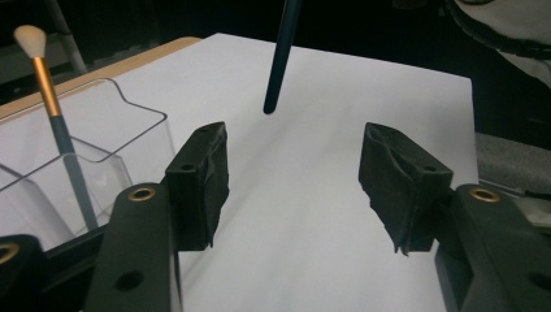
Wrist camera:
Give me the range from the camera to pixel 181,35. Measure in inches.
About 53.5 in.
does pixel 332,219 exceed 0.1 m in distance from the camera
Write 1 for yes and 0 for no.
1
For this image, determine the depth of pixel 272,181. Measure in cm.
About 26.7 cm.
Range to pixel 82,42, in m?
About 2.065 m.
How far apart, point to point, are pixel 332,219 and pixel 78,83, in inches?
About 18.7 in.
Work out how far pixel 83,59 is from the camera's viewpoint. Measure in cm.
About 210.8 cm.
